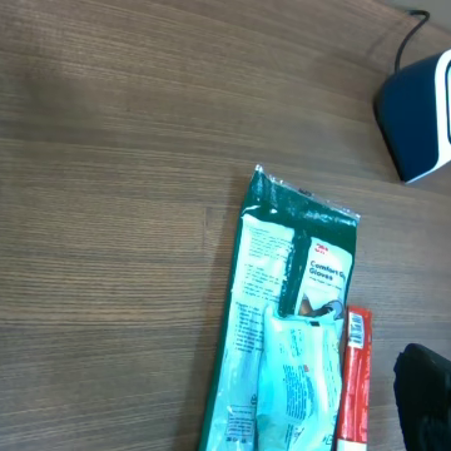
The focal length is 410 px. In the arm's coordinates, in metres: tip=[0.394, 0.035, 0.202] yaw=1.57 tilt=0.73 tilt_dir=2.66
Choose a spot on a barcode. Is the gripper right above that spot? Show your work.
Barcode: at (355, 318)
Going straight down, the gripper lands at: (68, 322)
Gap right in the picture ≈ 0.269 m
Gap up in the picture ≈ 0.000 m
Picture right, in the arm's axes = (cos(yaw), sin(yaw)) = (cos(1.57), sin(1.57)) = (0.001, 1.000)
Picture up, in the arm's axes = (-sin(yaw), cos(yaw)) = (-1.000, 0.001)
Move = gap right × picture right + gap up × picture up = 0.269 × (0.001, 1.000) + 0.000 × (-1.000, 0.001) = (0.000, 0.269) m
Target = tip + move = (0.394, 0.035) + (0.000, 0.269) = (0.394, 0.304) m
Distance to move = √(0.000² + 0.269²) = 0.269 m
Lined up (within 0.02 m)? 0.269 ≥ 0.02, so no
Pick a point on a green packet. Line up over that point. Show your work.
Green packet: at (297, 231)
Going straight down, the gripper lands at: (68, 322)
Gap right in the picture ≈ 0.196 m
Gap up in the picture ≈ 0.080 m
Picture right, in the arm's axes = (cos(yaw), sin(yaw)) = (cos(1.57), sin(1.57)) = (0.001, 1.000)
Picture up, in the arm's axes = (-sin(yaw), cos(yaw)) = (-1.000, 0.001)
Move = gap right × picture right + gap up × picture up = 0.196 × (0.001, 1.000) + 0.080 × (-1.000, 0.001) = (-0.080, 0.196) m
Target = tip + move = (0.394, 0.035) + (-0.080, 0.196) = (0.314, 0.231) m
Distance to move = √((-0.080)² + 0.196²) = 0.212 m
Lined up already (within 0.02 m)? 0.212 ≥ 0.02, so no
